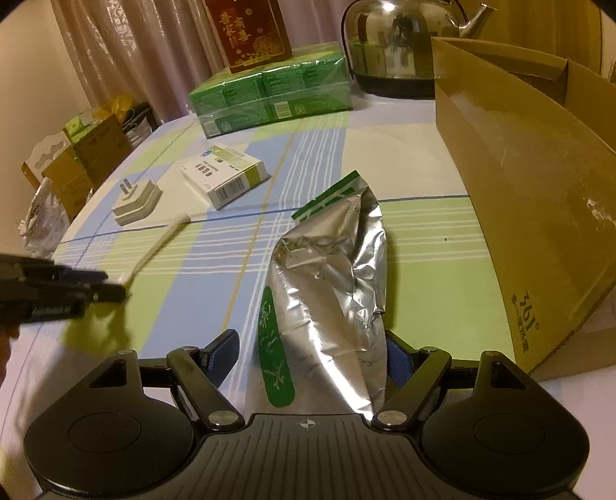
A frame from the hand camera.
<question>Estimate the camera's range to the red box at [250, 30].</question>
<answer>about 346 millimetres</answer>
<question>Tell me the distance from the viewpoint to the spot at [235, 67].</question>
<answer>about 404 millimetres</answer>
<question>Tell me if the steel kettle at [400, 42] is farther away than the brown cardboard box at [531, 215]. True or false?</question>
<answer>true</answer>
<question>Which is nearer to us in this shot, the spot at [189, 319] or the spot at [159, 221]?</question>
<answer>the spot at [189, 319]</answer>
<question>The spot at [310, 312] closer than 92 millimetres to the lens? True or false?</question>
<answer>false</answer>
<question>Which is the more faraway one, the spot at [325, 178] or the spot at [469, 229]?</question>
<answer>the spot at [325, 178]</answer>
<question>Where along the depth axis is the spot at [278, 210], counting from the camera?</question>
<answer>about 272 millimetres</answer>
<question>How far from the steel kettle at [400, 42] is the red box at [250, 30]?</question>
<answer>about 247 millimetres</answer>
